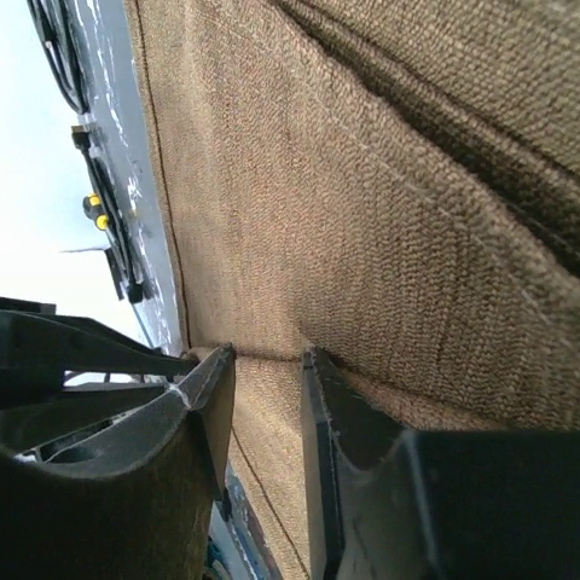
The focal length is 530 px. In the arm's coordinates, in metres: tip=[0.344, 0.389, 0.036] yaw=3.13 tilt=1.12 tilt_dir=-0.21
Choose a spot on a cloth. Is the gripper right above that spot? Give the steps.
Cloth: at (481, 181)
Spot straight below the gripper: (298, 345)
Offset right in the image ≈ 0.050 m
Offset up in the image ≈ 0.076 m
Image right, in the arm's axes = (cos(yaw), sin(yaw)) = (cos(3.13), sin(3.13)) = (-1.000, 0.012)
Image up, in the arm's axes = (-sin(yaw), cos(yaw)) = (-0.012, -1.000)
Move = offset right * image right + offset up * image up = 0.050 * (-1.000, 0.012) + 0.076 * (-0.012, -1.000) = (-0.051, -0.075) m
Target = tip + move = (0.344, 0.389) + (-0.051, -0.075) = (0.293, 0.314) m
Length of the move = sqrt((-0.051)^2 + (-0.075)^2) = 0.091 m
Lined up (within 0.02 m)? 0.091 >= 0.02, so no
